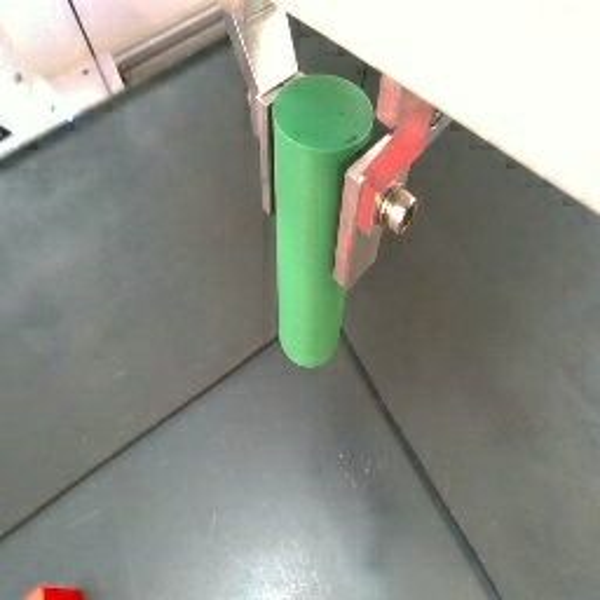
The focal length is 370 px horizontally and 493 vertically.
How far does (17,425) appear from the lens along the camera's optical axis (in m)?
0.324

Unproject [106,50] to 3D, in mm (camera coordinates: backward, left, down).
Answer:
(-763, 391, -398)

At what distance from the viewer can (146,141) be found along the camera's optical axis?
324 mm

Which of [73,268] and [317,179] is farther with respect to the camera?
[73,268]

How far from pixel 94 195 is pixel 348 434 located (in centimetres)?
27.8

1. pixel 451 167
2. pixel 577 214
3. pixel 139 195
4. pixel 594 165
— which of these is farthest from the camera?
pixel 139 195

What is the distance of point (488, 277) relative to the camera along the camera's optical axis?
0.284m

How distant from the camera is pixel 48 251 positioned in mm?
313

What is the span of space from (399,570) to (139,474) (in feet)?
0.795

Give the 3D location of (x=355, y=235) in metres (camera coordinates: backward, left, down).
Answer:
(-0.126, -0.021, -0.017)

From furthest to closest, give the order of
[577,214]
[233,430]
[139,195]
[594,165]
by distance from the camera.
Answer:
1. [233,430]
2. [139,195]
3. [577,214]
4. [594,165]

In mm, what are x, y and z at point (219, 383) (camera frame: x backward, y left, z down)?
(-379, 76, 62)

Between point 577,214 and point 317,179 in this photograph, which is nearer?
point 317,179

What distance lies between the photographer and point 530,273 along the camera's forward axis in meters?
0.265

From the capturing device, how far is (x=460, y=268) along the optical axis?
11.74 inches

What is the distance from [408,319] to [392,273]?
36 millimetres

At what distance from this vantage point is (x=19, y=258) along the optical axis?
30.7 centimetres

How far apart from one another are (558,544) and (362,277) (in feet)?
0.704

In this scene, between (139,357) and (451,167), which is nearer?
(451,167)

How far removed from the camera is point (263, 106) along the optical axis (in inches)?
5.05

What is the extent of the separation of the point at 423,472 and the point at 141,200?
1.015 ft

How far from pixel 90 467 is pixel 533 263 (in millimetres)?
402

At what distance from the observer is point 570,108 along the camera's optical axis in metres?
0.060
